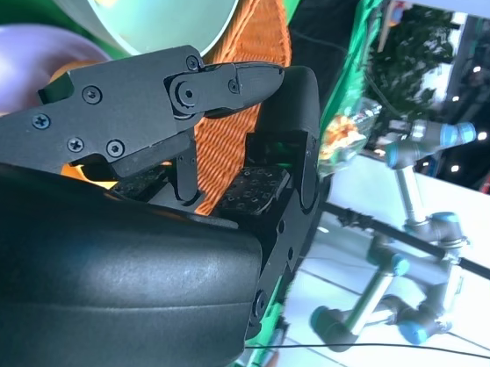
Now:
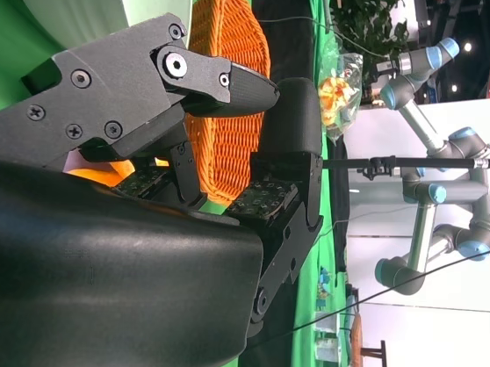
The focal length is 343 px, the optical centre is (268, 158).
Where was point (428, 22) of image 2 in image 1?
[455, 98]
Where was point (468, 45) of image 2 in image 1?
[483, 134]
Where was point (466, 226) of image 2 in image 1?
[414, 307]
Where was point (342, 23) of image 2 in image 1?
[376, 66]
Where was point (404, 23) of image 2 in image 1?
[432, 90]
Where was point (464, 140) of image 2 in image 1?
[445, 224]
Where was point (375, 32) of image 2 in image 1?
[403, 88]
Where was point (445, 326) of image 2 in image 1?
out of view
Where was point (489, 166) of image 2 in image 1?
[458, 264]
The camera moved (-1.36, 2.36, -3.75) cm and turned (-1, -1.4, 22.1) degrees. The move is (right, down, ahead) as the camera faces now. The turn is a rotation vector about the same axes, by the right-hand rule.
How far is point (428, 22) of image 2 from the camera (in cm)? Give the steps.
In image 1: (455, 98)
Lens distortion: small
Without the rotation = (455, 98) rotated by (1, 1.4, -22.1) degrees = (428, 22)
Shift in x = 428 - 428 = 0 px, too small to triangulate
Depth: about 484.2 cm
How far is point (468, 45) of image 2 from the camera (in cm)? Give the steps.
In image 1: (483, 134)
Lens distortion: small
Without the rotation = (483, 134) rotated by (1, 1.4, -22.1) degrees = (469, 45)
Shift in x = 469 - 468 = 1 px, too small to triangulate
Depth: about 478.4 cm
